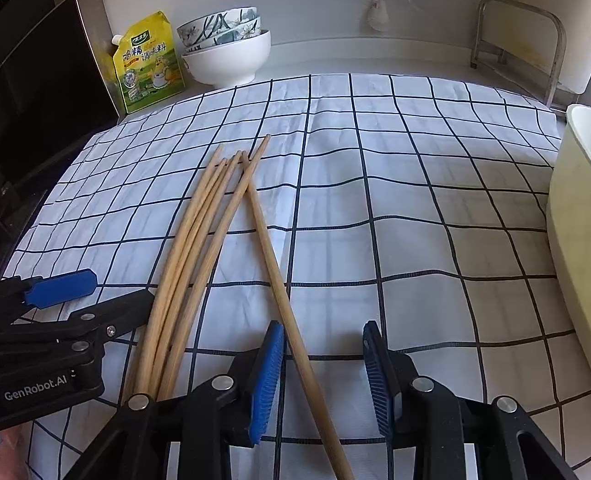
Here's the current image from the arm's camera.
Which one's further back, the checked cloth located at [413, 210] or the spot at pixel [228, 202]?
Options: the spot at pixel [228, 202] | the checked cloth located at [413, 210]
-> the spot at pixel [228, 202]
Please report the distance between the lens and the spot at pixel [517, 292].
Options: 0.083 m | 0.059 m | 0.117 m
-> 0.117 m
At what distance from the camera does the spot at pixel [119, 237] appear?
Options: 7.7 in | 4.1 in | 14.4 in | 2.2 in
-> 7.7 in
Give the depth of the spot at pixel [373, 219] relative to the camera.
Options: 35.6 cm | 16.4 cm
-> 16.4 cm
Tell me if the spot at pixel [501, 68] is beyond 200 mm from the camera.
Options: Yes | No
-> Yes
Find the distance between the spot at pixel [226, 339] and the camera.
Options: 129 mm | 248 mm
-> 129 mm
